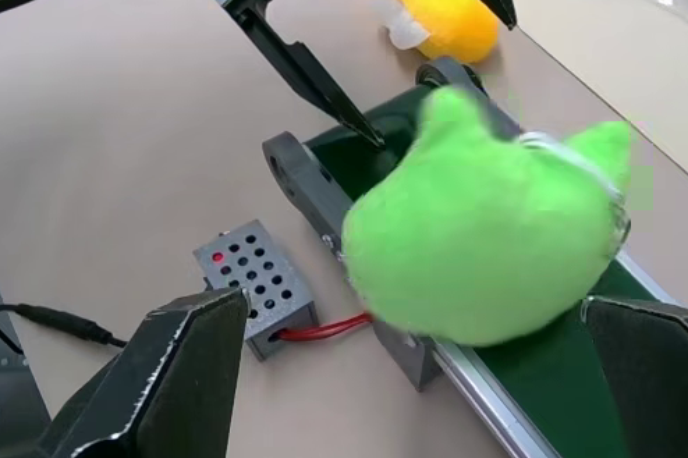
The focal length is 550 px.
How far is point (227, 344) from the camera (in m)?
0.090
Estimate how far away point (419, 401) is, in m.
0.279
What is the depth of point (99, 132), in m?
0.362
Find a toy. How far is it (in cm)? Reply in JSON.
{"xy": [490, 229], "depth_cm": 17.1}
